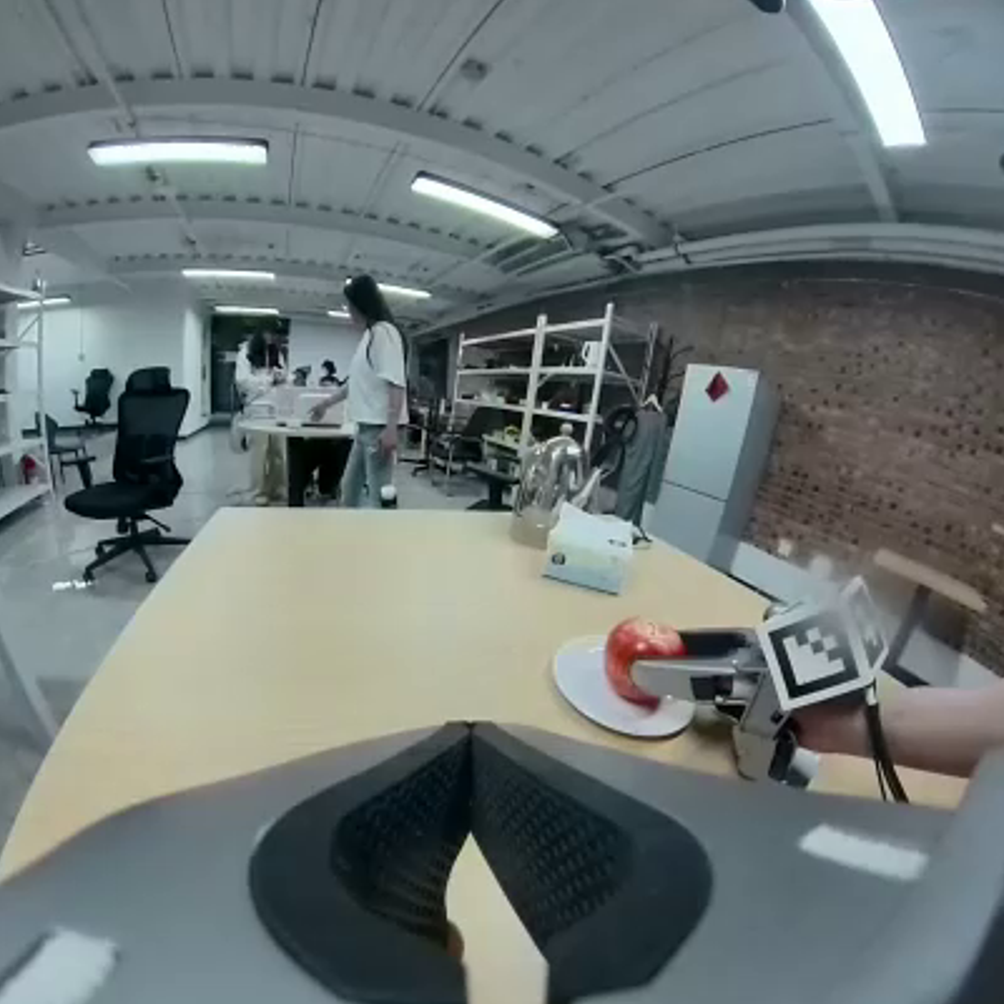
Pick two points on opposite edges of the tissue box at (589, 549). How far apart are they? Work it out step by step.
Actual span ≈ 12.7 cm
Opposite edges: (547, 538), (627, 560)
Apparent span = √((627 - 547)² + (560 - 538)²) = 83 px
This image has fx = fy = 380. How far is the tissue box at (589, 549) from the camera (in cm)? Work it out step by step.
Distance from the camera = focal length · actual span / apparent span = 380 · 12.7 / 83 = 58.1 cm
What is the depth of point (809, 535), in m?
2.081
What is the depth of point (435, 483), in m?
4.288
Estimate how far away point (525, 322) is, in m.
4.635
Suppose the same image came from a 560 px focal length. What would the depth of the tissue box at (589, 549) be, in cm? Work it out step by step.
Distance from the camera = focal length · actual span / apparent span = 560 · 12.7 / 83 = 85.7 cm
